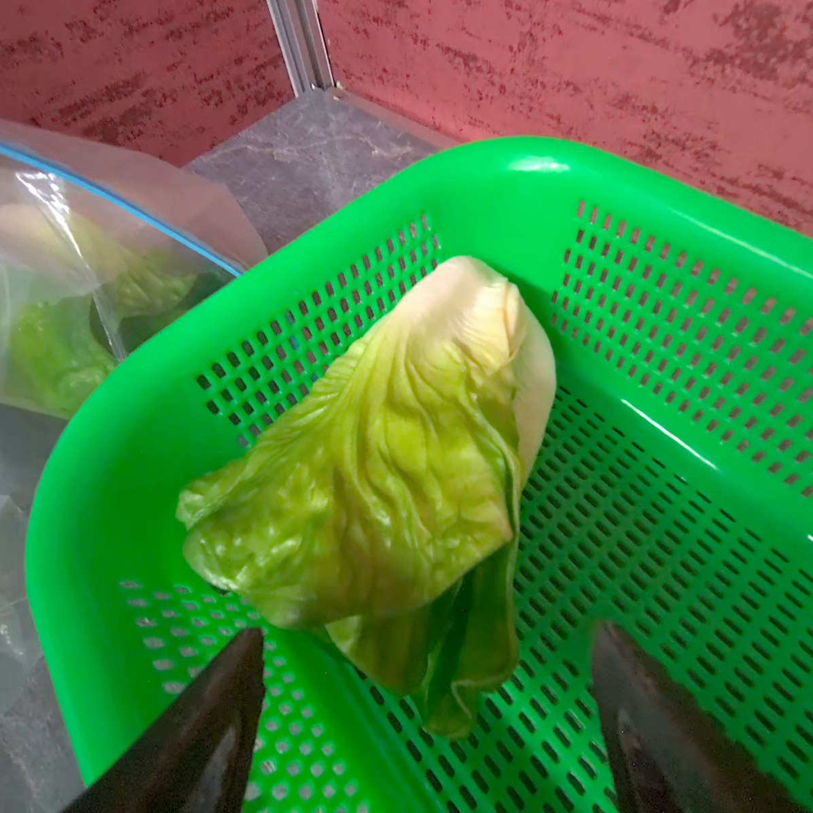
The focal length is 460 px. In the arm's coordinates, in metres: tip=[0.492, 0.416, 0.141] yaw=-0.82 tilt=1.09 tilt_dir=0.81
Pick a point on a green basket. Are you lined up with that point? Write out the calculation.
Green basket: at (801, 495)
Where the gripper would land if lowered straight down: (441, 683)
Offset right in the image ≈ 0.155 m
Offset up in the image ≈ 0.070 m
Image right, in the arm's axes = (cos(yaw), sin(yaw)) = (cos(-0.82), sin(-0.82)) = (0.682, -0.731)
Image up, in the arm's axes = (-sin(yaw), cos(yaw)) = (0.731, 0.682)
Move = offset right × image right + offset up × image up = 0.155 × (0.682, -0.731) + 0.070 × (0.731, 0.682) = (0.157, -0.066) m
Goal = tip + move = (0.492, 0.416) + (0.157, -0.066) = (0.649, 0.350) m
Length of the move = √(0.157² + (-0.066)²) = 0.170 m
Lined up (within 0.02 m)? 0.170 ≥ 0.02, so no
